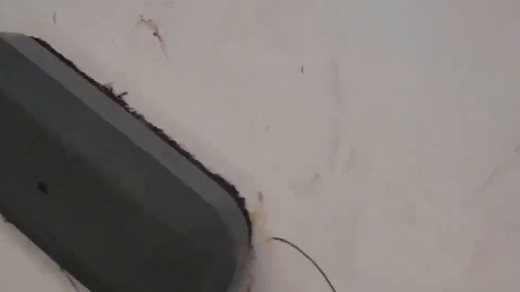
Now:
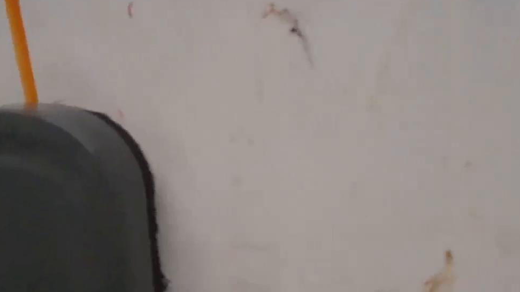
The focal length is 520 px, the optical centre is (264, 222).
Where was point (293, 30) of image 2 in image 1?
[155, 34]
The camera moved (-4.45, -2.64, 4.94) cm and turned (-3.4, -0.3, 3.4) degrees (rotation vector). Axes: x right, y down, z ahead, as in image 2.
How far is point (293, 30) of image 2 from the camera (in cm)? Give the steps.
In image 1: (155, 34)
Lens distortion: small
Without the rotation = (155, 34) rotated by (3.4, 0.3, -3.4) degrees = (143, 6)
Shift in x = 143 - 293 = -150 px
Pixels from centre = 143 - 264 = -121 px
Depth = (focal length · move right - pixels from centre · move ahead) / shift = (520 · (-4.45) - (-121) · 4.94) / (-150) = (-2314 - (-597.74)) / (-150) = -1716.26 / (-150) = 11.4 cm
